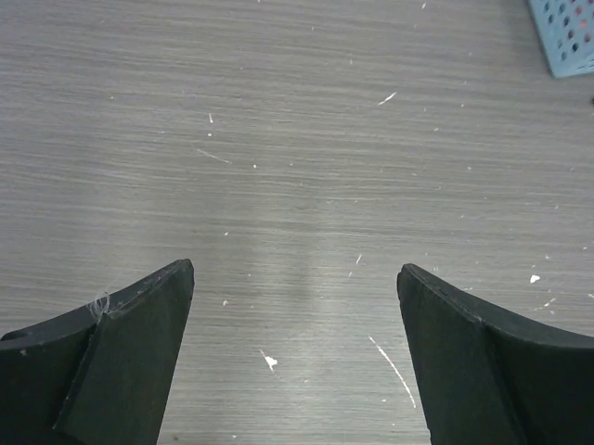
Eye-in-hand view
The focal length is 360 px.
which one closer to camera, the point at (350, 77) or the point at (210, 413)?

the point at (210, 413)

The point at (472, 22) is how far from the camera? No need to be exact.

about 407 mm

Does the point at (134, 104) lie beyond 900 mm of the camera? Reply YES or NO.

NO

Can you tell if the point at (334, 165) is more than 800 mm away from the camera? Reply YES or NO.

NO

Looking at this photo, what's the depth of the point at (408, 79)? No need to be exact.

about 390 mm

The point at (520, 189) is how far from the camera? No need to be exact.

about 382 mm

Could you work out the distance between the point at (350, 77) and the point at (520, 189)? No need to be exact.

about 216 mm

